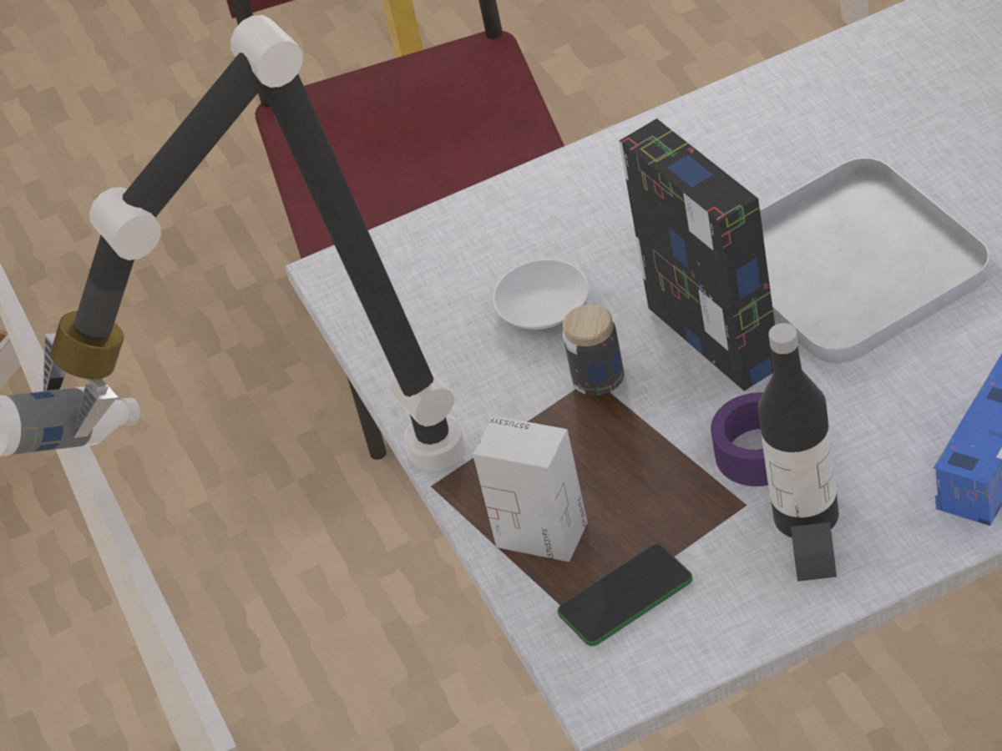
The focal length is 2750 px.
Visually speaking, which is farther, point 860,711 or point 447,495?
point 860,711

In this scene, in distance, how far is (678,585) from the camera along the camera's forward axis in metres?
3.129

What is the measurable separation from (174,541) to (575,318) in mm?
1305

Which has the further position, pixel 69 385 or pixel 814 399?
pixel 69 385

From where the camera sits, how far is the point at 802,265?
11.362 ft

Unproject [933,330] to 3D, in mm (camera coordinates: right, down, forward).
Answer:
(527, -54, 3352)

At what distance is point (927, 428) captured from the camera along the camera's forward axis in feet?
10.643

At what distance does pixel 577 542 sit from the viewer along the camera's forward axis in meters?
3.205

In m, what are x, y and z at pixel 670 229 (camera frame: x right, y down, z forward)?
(0.202, -0.174, 3.264)

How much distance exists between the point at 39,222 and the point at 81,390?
82.92 inches

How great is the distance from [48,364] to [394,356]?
1.396 ft

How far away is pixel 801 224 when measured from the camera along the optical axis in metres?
3.516

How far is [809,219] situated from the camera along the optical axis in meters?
3.519

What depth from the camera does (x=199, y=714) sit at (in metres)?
2.778

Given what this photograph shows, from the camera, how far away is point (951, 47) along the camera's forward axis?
3.711 meters

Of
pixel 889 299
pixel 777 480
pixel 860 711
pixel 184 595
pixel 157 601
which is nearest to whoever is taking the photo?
pixel 157 601

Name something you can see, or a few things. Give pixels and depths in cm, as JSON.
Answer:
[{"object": "phone", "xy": [624, 595], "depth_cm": 313.1}, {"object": "box", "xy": [700, 252], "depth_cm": 322.4}]

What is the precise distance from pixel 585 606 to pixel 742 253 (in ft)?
1.469
